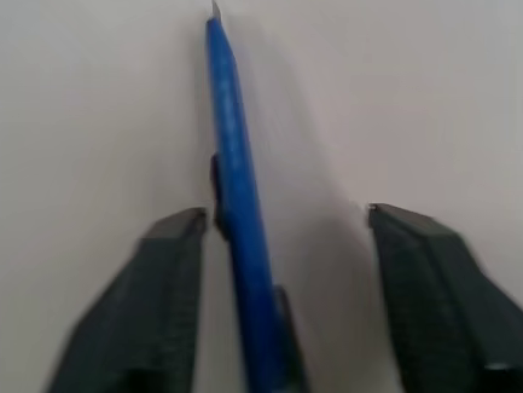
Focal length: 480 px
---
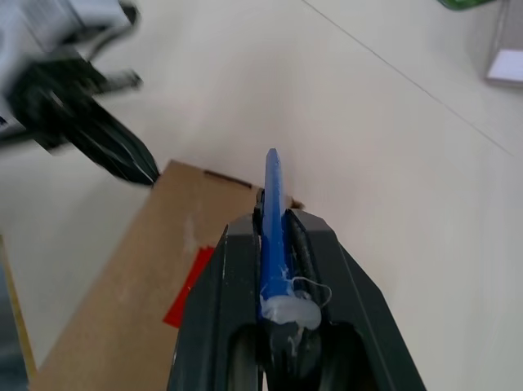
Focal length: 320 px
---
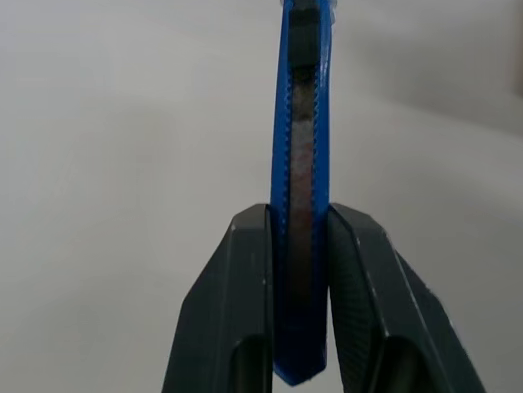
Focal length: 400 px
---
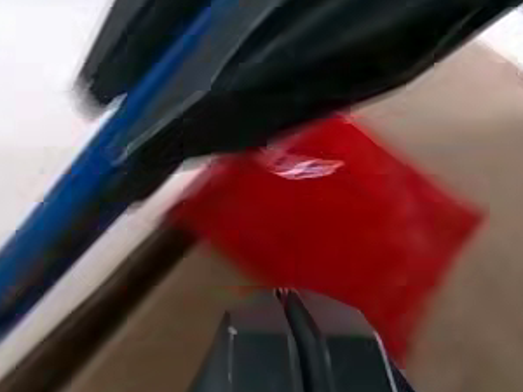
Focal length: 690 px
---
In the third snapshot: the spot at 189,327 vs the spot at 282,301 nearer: the spot at 189,327
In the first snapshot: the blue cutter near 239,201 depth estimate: 10.0 cm
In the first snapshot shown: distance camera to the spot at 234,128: 11.1 cm
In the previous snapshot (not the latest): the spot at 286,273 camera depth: 8.5 cm
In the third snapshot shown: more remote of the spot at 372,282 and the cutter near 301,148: the cutter near 301,148
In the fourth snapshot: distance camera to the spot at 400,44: 10.0 cm
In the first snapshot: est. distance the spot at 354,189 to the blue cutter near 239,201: 2.7 cm
